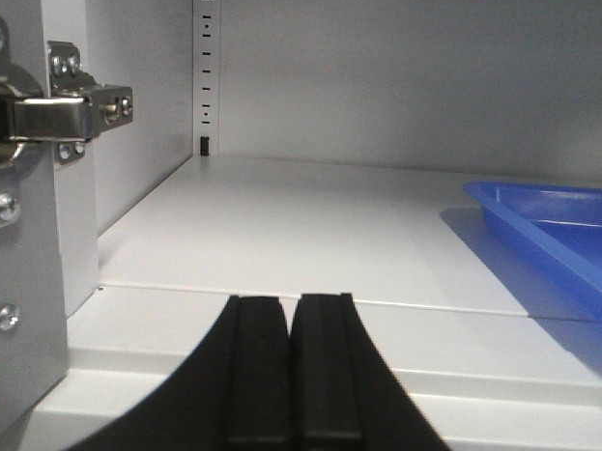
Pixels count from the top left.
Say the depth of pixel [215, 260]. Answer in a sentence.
In this image, the depth of pixel [215, 260] is roughly 288 mm.

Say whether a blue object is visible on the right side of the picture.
Yes, a blue object is visible on the right side.

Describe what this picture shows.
A dark gripper points into a white cabinet with a metal hinge on the left and a blue plastic tray on the right.

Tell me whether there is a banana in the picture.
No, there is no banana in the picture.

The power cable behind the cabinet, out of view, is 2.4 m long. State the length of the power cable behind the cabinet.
The power cable behind the cabinet is 2.4 m long.

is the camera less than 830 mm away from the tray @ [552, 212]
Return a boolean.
True

